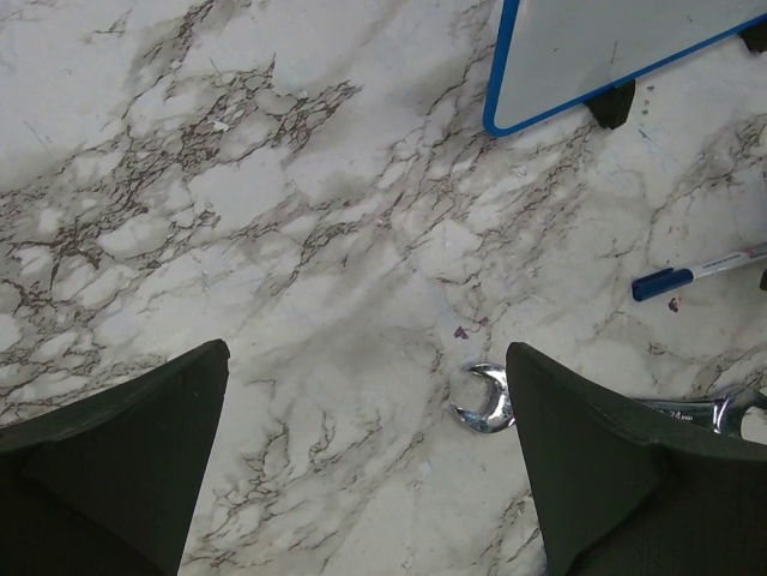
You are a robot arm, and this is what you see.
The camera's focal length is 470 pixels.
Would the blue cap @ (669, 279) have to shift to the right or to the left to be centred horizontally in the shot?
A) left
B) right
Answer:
A)
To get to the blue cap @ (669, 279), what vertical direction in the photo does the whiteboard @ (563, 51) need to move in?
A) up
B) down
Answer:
B)
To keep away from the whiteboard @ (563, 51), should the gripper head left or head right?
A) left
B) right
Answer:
A)
